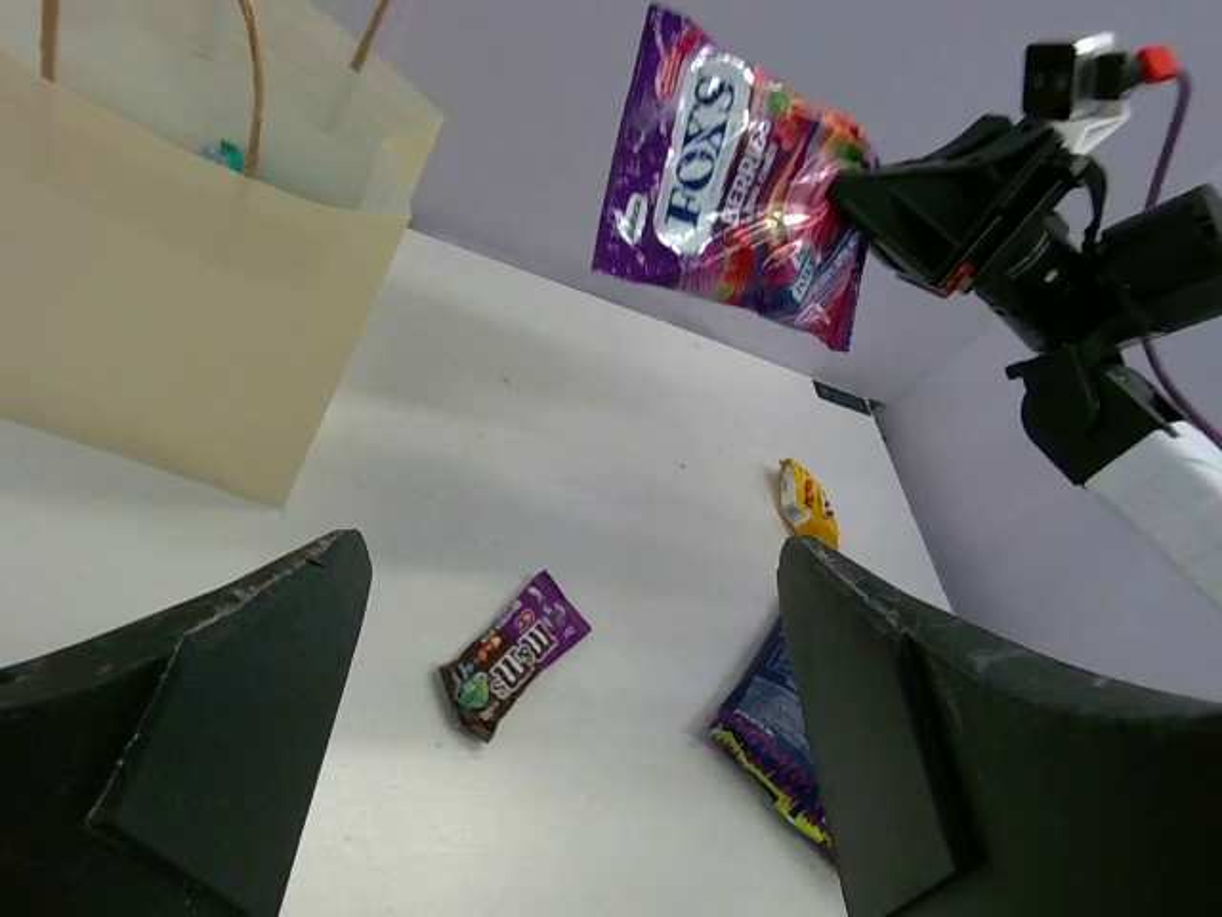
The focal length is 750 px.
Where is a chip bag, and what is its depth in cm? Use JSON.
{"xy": [718, 214], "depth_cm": 38.4}
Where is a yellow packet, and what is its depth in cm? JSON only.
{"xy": [808, 514], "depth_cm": 81.7}
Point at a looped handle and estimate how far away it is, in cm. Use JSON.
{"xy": [48, 46], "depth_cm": 31.0}
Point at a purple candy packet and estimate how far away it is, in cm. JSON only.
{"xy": [541, 625], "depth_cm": 57.4}
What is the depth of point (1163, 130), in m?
0.769
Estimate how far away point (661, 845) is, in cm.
54.3
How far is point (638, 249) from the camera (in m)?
0.375
